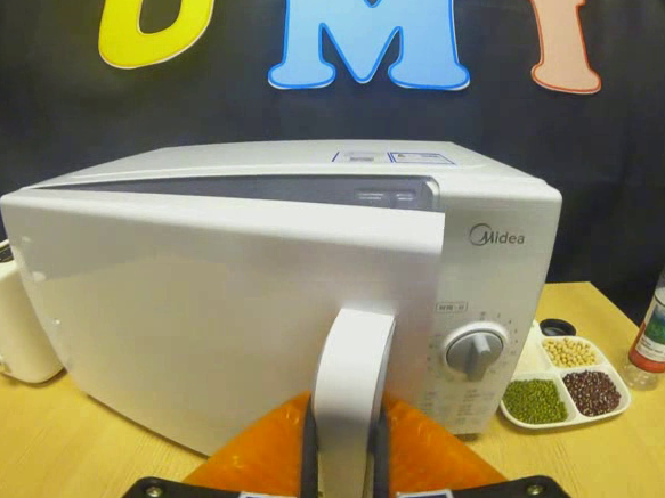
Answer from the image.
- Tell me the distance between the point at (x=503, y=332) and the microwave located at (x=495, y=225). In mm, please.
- 76 mm
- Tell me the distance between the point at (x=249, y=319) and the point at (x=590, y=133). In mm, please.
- 686 mm
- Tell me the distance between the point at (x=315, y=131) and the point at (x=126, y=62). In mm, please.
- 426 mm
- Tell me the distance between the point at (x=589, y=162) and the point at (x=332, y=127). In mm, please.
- 471 mm
